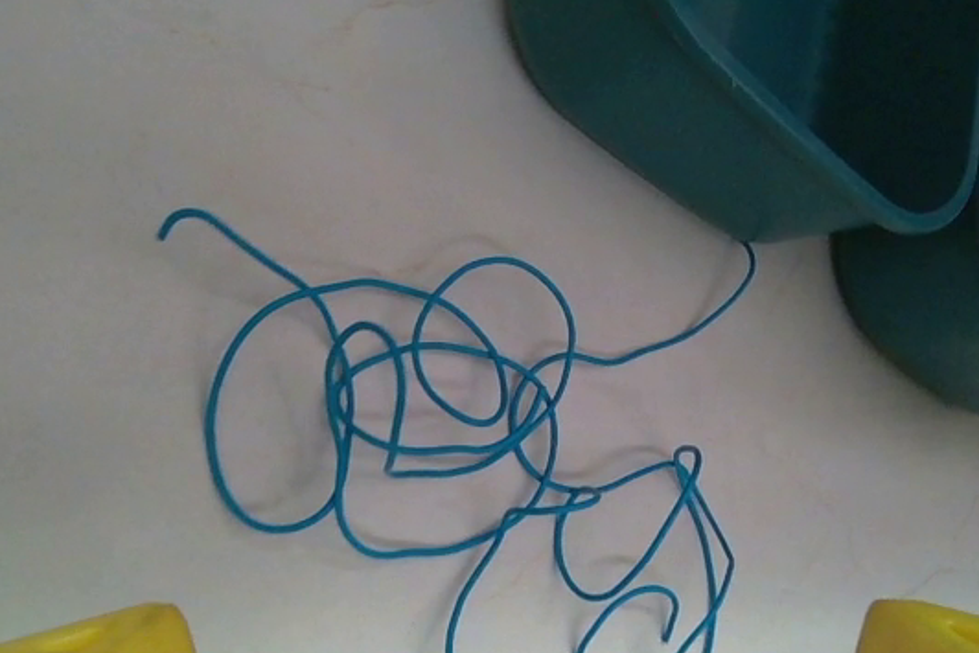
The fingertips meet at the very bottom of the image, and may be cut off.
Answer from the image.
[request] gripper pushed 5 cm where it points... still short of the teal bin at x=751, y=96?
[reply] yes
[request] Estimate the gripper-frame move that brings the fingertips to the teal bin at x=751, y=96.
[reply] right: 5.5 cm / up: 5.6 cm / forward: 11.5 cm
